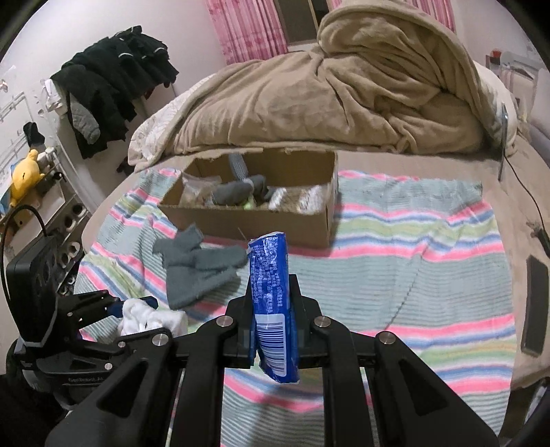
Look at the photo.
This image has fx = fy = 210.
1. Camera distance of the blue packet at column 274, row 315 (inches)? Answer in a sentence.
The camera sees the blue packet at column 274, row 315 at a depth of 3.0 in.
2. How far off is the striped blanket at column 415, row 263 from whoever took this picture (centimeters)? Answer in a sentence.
The z-distance from the camera to the striped blanket at column 415, row 263 is 18.9 cm.
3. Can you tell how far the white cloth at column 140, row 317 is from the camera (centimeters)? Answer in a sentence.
The white cloth at column 140, row 317 is at a depth of 15.6 cm.
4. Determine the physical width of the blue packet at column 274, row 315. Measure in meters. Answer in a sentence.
In reality, the blue packet at column 274, row 315 is 0.015 m wide.
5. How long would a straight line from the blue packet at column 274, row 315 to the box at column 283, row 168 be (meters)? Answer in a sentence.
The box at column 283, row 168 lies at a distance from the blue packet at column 274, row 315 of about 0.271 m.
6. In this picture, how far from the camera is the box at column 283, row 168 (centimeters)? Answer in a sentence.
Seen from the camera, the box at column 283, row 168 lies at a depth of 31.8 cm.
